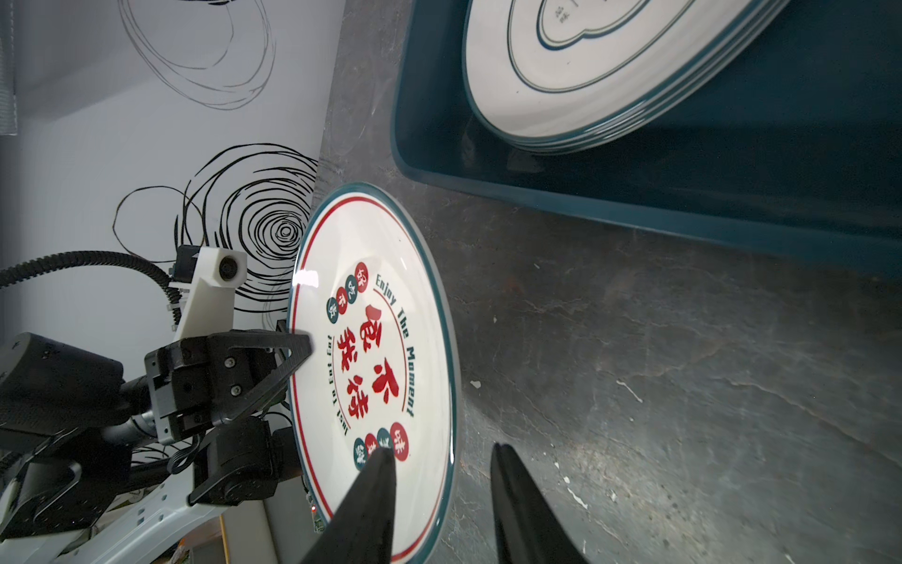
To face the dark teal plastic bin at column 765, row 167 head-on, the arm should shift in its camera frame up.
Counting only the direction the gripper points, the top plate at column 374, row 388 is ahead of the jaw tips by 82 mm.
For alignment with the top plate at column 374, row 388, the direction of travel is left.
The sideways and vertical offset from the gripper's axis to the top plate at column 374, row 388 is 38 mm left and 54 mm down.
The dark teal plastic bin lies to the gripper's right.
